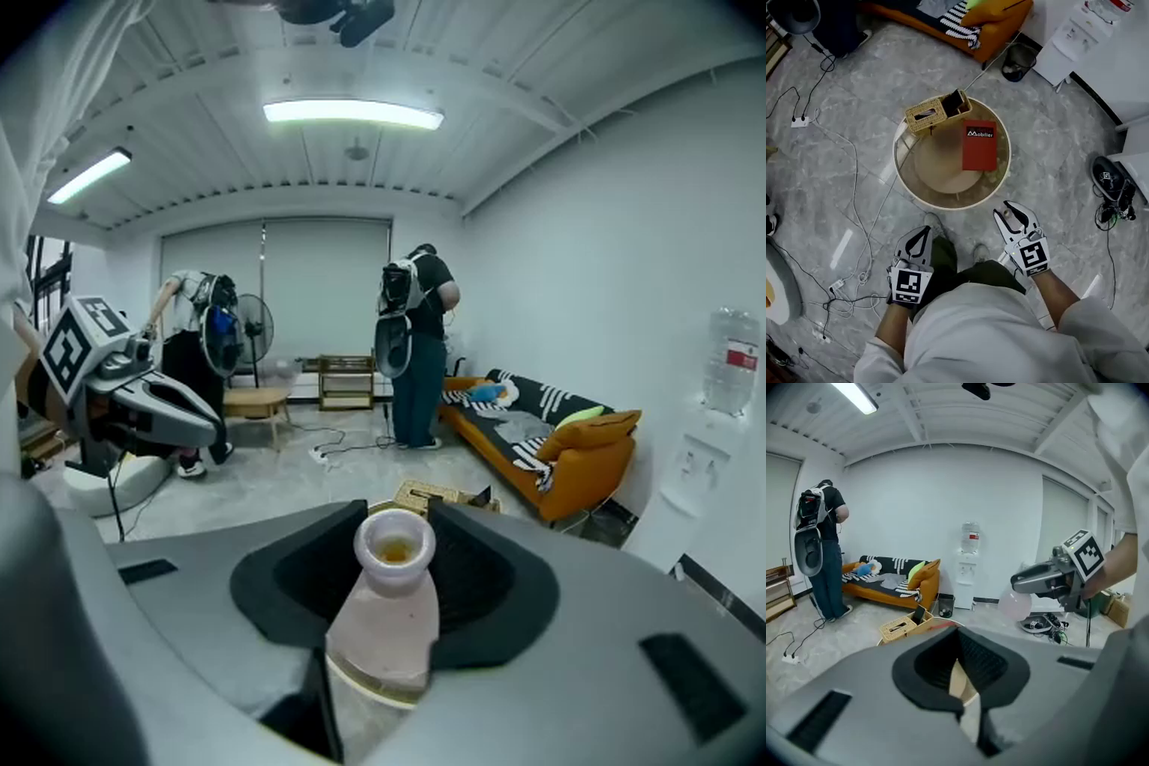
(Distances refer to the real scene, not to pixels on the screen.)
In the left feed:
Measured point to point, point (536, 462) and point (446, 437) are 1.16 metres apart.
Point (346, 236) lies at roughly 2.86 metres from the camera.
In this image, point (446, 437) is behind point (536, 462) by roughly 1.13 metres.
